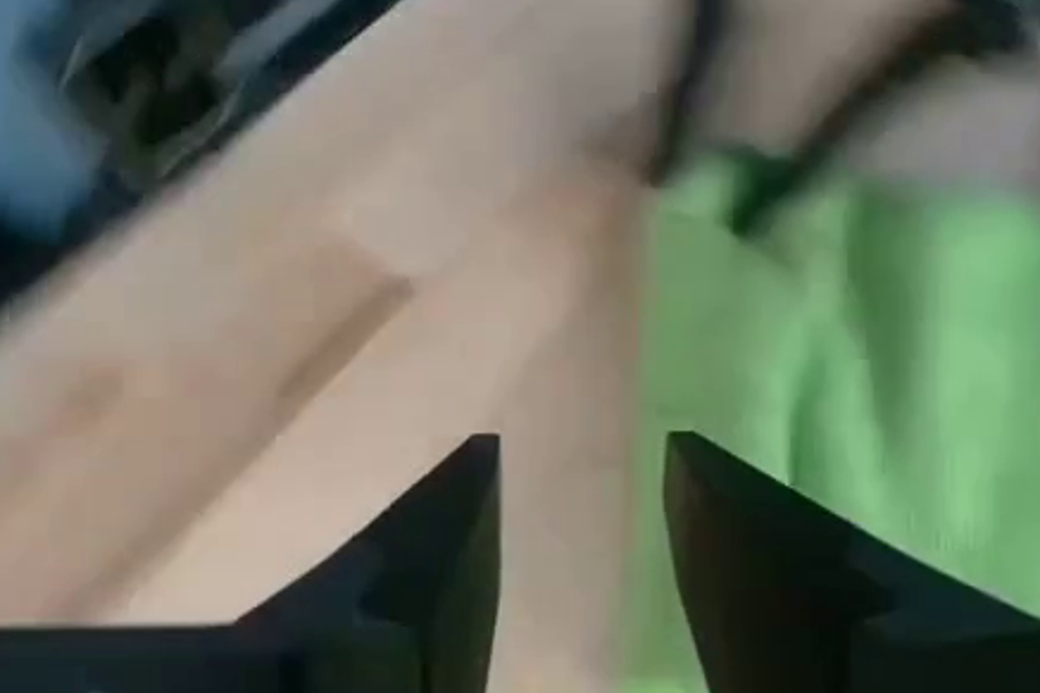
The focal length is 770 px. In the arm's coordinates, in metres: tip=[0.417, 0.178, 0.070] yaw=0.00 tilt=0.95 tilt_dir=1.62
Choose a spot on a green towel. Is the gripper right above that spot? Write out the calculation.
Green towel: pixel (967, 356)
Spot straight below the gripper: (582, 604)
Offset right in the image ≈ 0.097 m
Offset up in the image ≈ 0.054 m
Image right, in the arm's axes = (cos(yaw), sin(yaw)) = (cos(0.00), sin(0.00)) = (1.000, 0.000)
Image up, in the arm's axes = (-sin(yaw), cos(yaw)) = (0.000, 1.000)
Move = offset right × image right + offset up × image up = 0.097 × (1.000, 0.000) + 0.054 × (0.000, 1.000) = (0.097, 0.054) m
Target = tip + move = (0.417, 0.178) + (0.097, 0.054) = (0.514, 0.232) m
Length of the move = √(0.097² + 0.054²) = 0.111 m
Lined up (within 0.02 m)? 0.111 ≥ 0.02, so no
